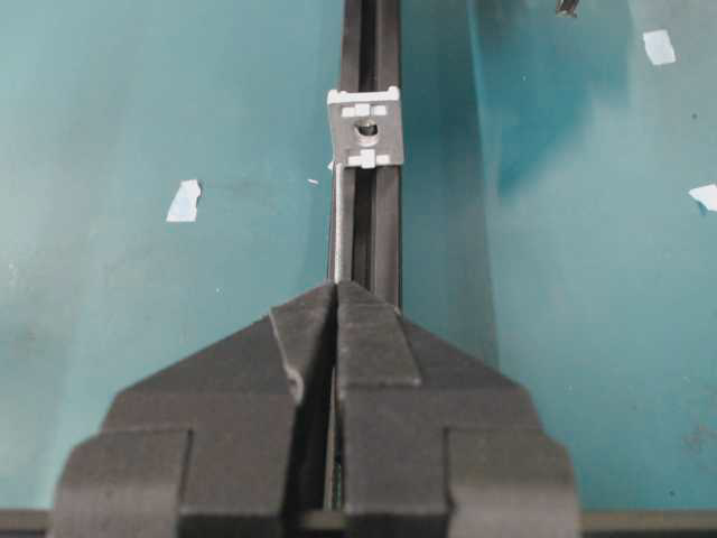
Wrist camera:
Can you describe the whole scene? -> A dark rail with a slot runs up the middle of a scuffed blue-green surface, and a silver metal piece with a hole in it sits on the rail. The dark jaws of a gripper reach in from the bottom of the view. A few pale scraps are scattered on the surface on both sides.
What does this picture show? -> A dark gripper points along a dark slotted rail with a small silver metal piece on it, over a worn blue-green surface.
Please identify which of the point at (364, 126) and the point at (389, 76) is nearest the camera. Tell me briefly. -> The closer one is the point at (364, 126).
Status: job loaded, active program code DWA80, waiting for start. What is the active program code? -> DWA80
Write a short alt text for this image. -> Gripper over a slotted rail with a silver metal piece
